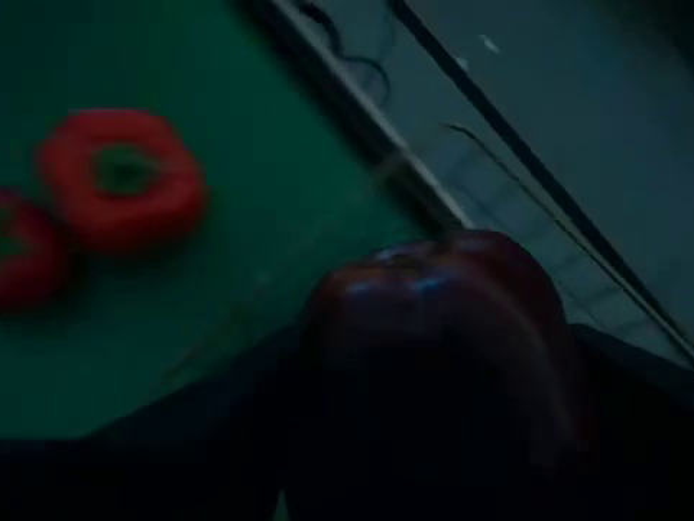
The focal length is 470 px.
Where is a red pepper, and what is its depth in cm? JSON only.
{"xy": [117, 164], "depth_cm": 24.0}
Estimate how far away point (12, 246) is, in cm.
22.8
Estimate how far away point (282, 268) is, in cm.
33.2
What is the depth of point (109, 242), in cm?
24.6
